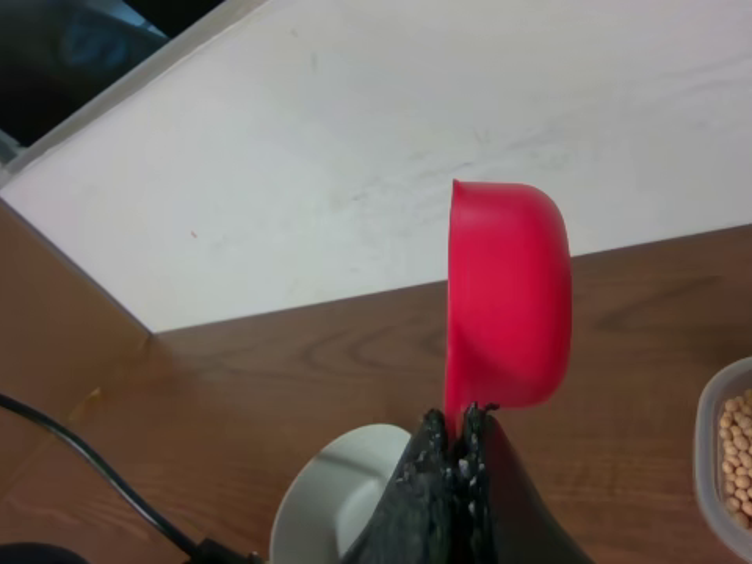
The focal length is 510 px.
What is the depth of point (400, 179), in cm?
56.7
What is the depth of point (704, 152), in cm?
44.9
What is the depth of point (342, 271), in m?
0.698
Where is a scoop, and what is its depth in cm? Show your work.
Location: (508, 251)
Endpoints: (506, 406), (513, 184)
Span in the image = √((513 - 506)² + (406 - 184)²) = 222 px
Actual span ≈ 4.8 cm
Distance = focal length · actual span / span in the image = 510 · 4.8 / 222 = 11.0 cm
